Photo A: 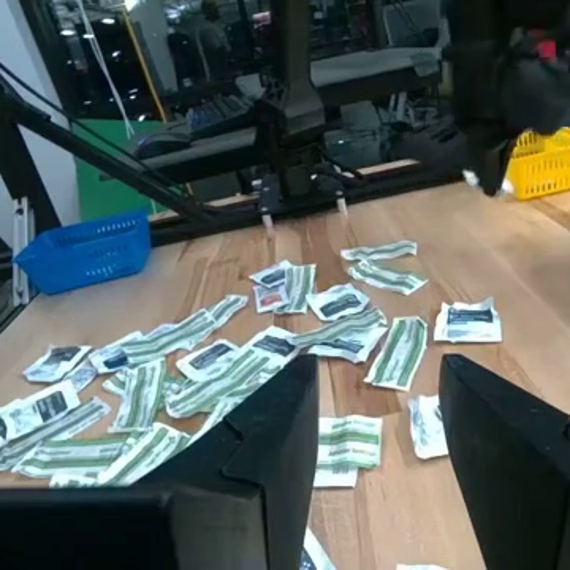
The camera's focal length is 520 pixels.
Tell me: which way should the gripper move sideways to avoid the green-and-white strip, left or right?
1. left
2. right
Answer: 1.
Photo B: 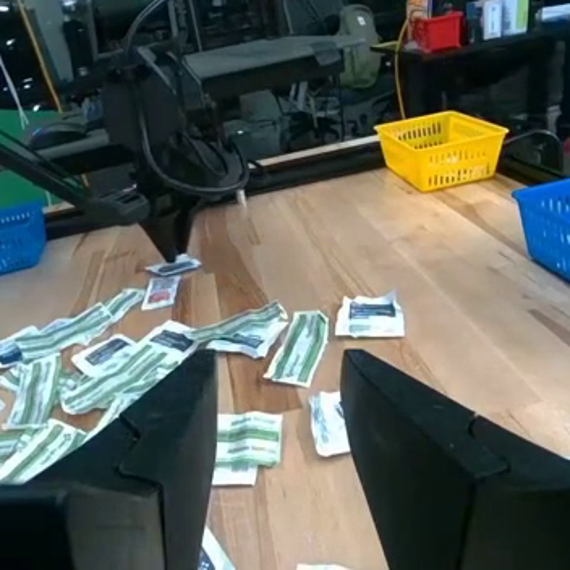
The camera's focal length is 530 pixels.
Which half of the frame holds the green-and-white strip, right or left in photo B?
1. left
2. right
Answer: 1.
